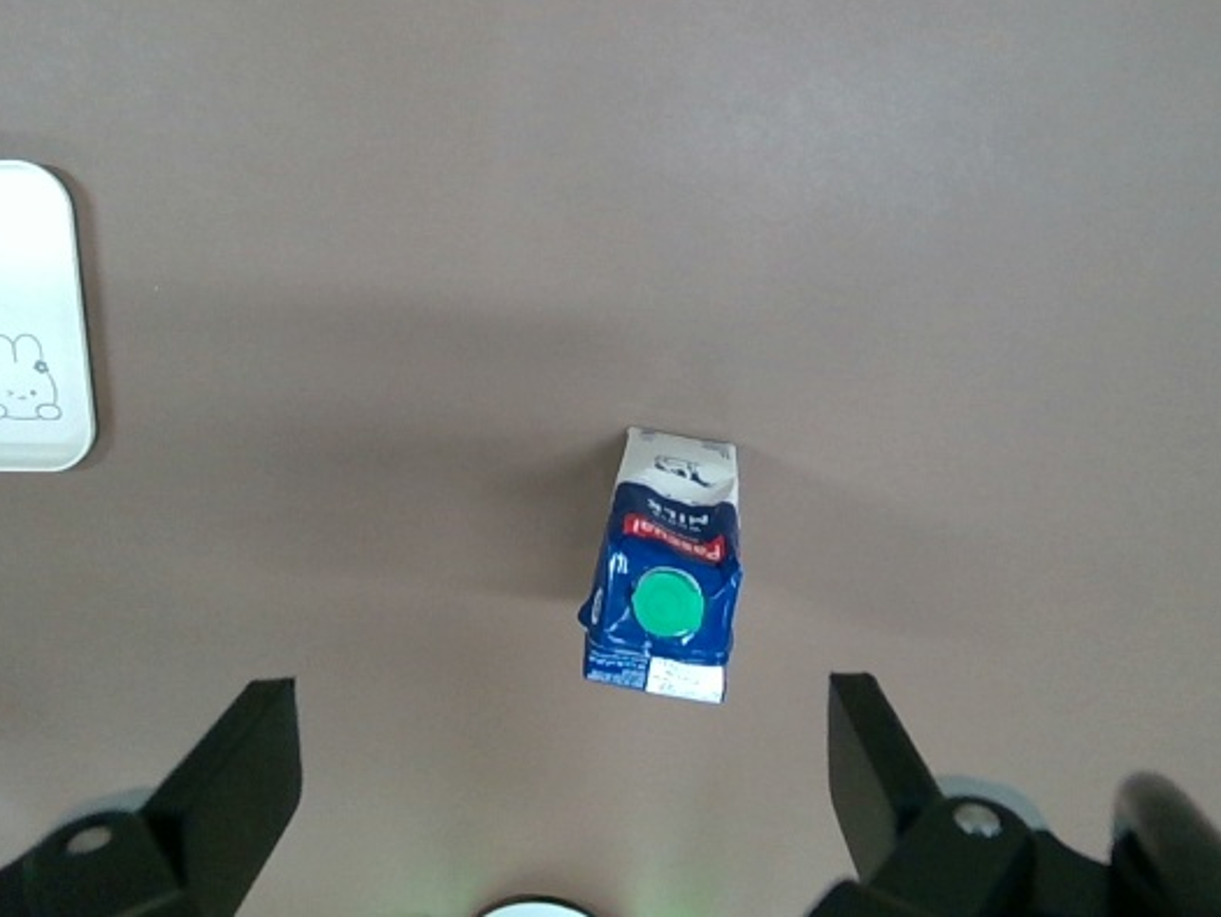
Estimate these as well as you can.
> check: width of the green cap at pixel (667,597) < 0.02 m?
no
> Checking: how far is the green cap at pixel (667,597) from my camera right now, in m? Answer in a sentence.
The photo places the green cap at pixel (667,597) at a depth of 0.444 m.
